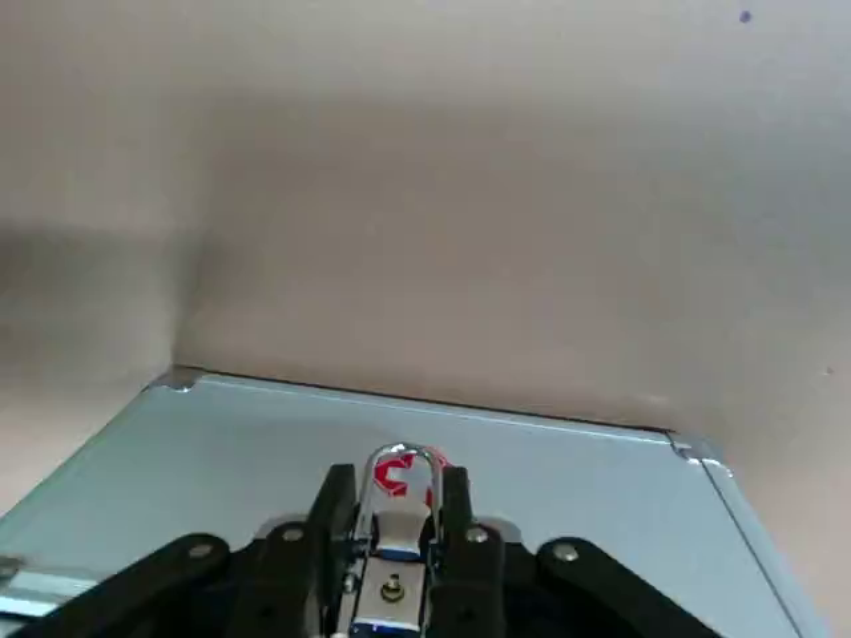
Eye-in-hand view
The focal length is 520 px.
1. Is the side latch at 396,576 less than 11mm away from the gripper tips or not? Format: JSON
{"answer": false}
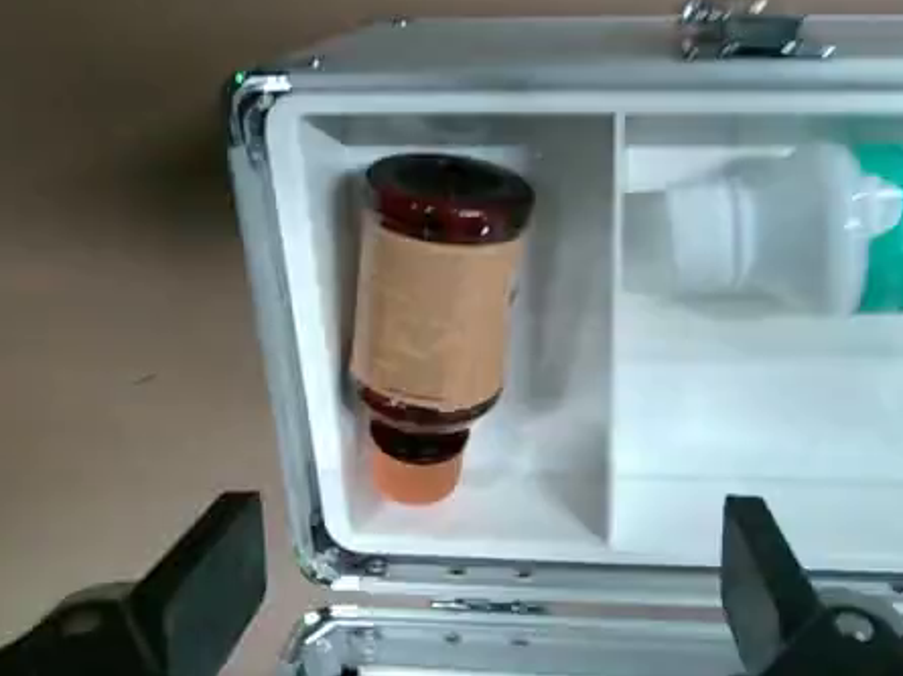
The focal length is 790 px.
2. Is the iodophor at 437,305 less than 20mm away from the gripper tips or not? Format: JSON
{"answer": false}
